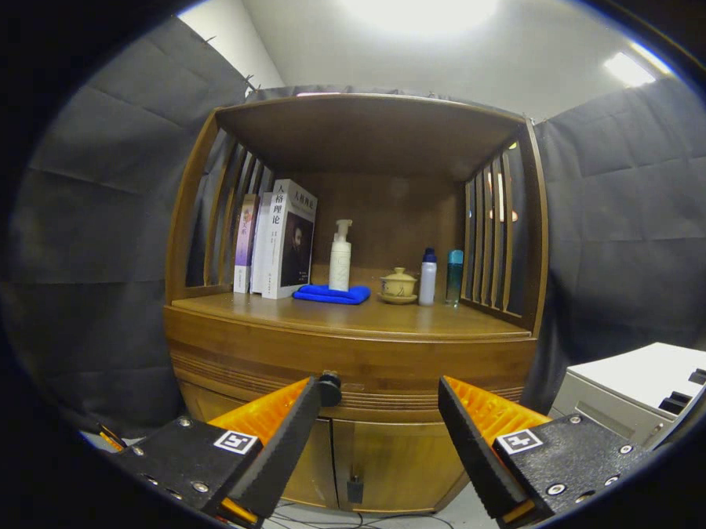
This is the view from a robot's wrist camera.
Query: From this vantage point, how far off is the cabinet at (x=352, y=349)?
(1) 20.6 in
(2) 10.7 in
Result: 2
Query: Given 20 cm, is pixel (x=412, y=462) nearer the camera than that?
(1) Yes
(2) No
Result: 2
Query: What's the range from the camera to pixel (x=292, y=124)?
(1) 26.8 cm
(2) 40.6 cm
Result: 2
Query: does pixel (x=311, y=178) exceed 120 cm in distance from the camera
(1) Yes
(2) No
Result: 2
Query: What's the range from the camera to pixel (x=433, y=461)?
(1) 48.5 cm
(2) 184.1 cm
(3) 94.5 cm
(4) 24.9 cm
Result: 4
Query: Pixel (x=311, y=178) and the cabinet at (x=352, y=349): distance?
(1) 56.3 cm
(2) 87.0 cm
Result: 1
